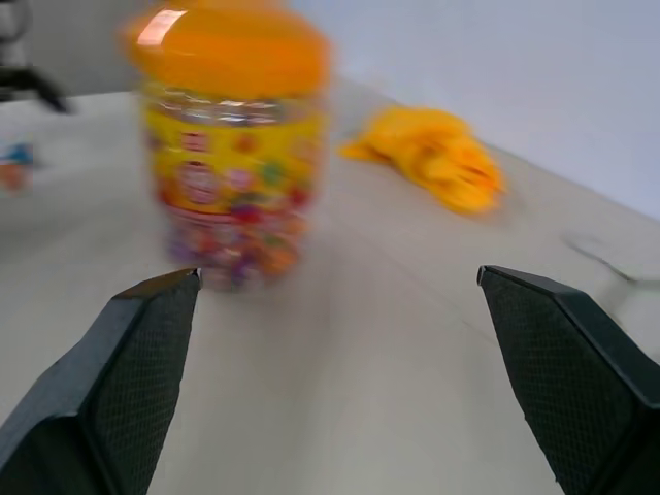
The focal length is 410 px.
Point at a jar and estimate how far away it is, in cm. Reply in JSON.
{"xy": [232, 144], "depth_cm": 27.4}
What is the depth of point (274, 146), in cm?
28.5
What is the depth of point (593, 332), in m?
0.07
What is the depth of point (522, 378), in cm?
8.3
